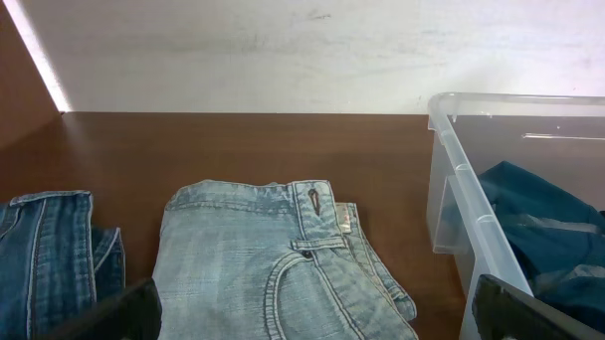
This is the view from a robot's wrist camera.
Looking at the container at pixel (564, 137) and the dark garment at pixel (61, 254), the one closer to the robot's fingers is the dark garment.
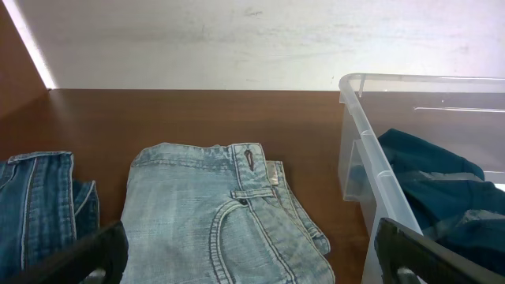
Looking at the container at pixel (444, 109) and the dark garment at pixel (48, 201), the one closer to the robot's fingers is the dark garment.
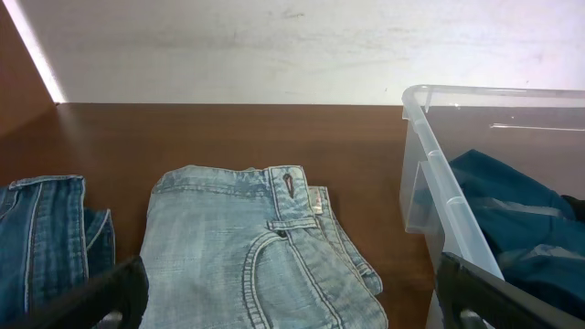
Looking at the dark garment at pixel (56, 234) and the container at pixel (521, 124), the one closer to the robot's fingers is the dark garment.
